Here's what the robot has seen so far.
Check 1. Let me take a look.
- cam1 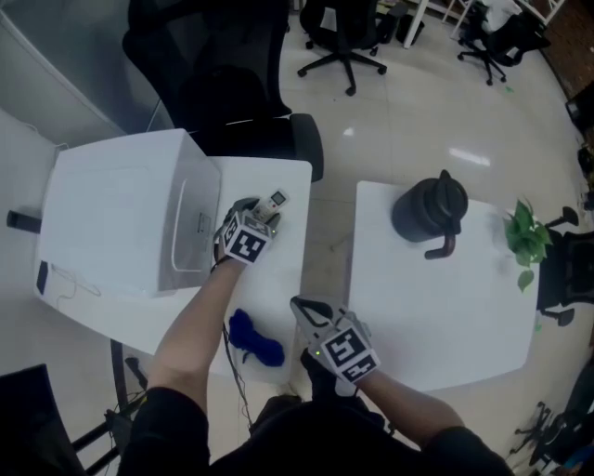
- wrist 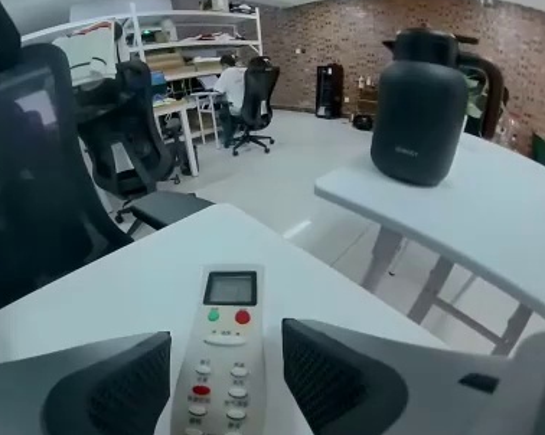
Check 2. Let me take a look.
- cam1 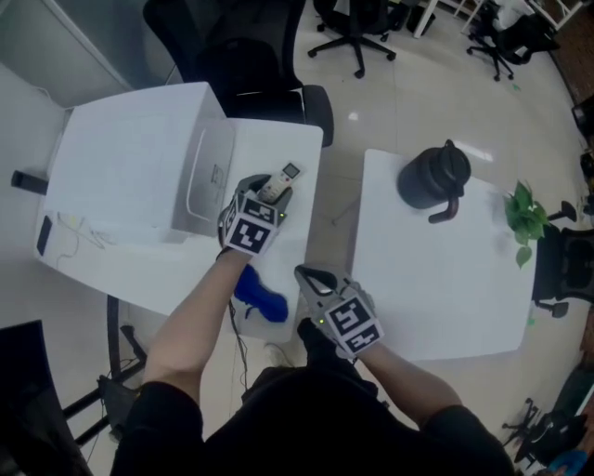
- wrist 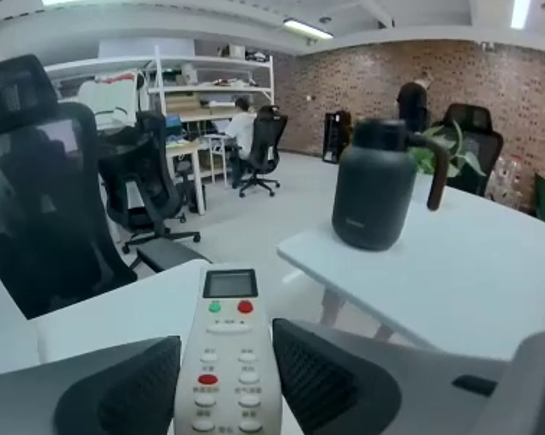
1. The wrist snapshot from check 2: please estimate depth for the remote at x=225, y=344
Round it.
I'd say 9cm.
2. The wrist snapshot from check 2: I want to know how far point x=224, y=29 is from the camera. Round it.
Roughly 299cm.
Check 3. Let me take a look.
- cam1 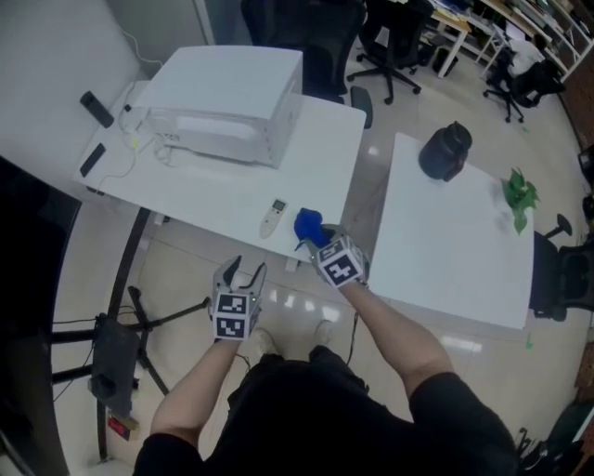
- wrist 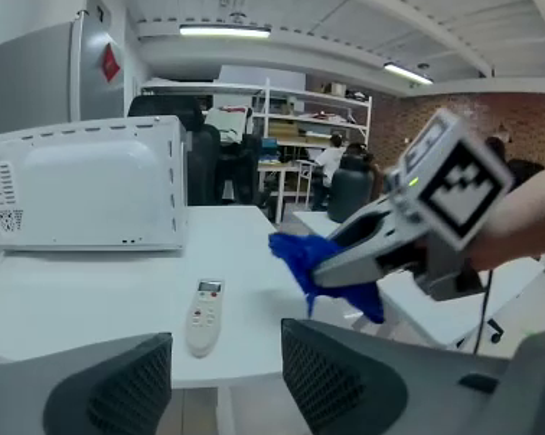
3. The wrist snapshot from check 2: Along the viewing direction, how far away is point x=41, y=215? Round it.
I'd estimate 33cm.
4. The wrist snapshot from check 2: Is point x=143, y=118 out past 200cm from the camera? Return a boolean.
False
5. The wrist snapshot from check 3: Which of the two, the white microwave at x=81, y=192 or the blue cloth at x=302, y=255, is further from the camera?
The white microwave lies farther out.
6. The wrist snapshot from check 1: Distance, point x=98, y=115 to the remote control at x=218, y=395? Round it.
About 127cm apart.
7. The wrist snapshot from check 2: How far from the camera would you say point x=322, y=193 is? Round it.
The depth is 314cm.
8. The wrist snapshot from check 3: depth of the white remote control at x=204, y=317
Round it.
25cm, roughly.
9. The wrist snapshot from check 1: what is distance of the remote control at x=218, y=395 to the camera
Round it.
Estimated at 7cm.
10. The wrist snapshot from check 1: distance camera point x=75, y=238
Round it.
The depth is 35cm.
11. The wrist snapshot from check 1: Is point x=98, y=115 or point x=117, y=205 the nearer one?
Point x=98, y=115 is closer to the camera.
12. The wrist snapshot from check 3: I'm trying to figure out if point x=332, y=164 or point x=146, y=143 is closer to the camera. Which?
Closer: point x=146, y=143
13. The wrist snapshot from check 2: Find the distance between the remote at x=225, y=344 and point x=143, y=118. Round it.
123cm or so.
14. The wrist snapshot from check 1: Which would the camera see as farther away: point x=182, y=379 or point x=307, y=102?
Farther: point x=307, y=102
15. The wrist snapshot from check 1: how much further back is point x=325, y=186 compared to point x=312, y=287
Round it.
I'd say 15cm.
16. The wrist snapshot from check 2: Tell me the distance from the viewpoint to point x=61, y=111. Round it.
34cm or so.
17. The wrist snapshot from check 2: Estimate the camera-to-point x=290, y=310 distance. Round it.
The depth is 129cm.
